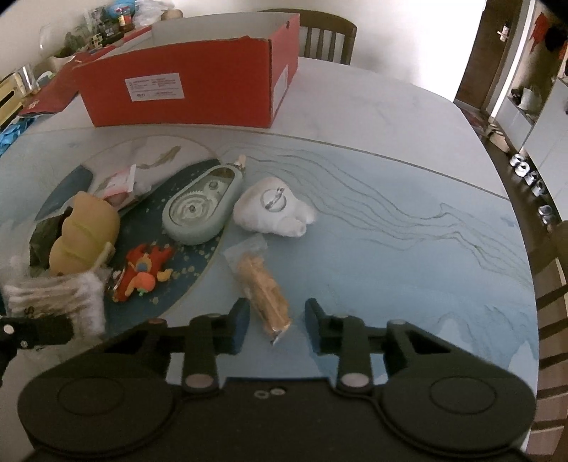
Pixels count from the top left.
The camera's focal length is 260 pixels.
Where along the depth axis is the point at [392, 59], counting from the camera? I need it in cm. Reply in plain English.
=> That's 83.8 centimetres.
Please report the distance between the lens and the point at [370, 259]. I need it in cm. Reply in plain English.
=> Approximately 19.1 centimetres.
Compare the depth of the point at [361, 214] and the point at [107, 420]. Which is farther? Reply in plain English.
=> Farther: the point at [361, 214]
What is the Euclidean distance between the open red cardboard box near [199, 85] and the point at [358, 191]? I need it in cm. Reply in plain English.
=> Roughly 19.7 centimetres.
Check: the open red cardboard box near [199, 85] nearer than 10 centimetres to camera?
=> No
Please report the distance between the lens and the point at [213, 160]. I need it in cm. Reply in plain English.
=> I'd estimate 25.0 centimetres.
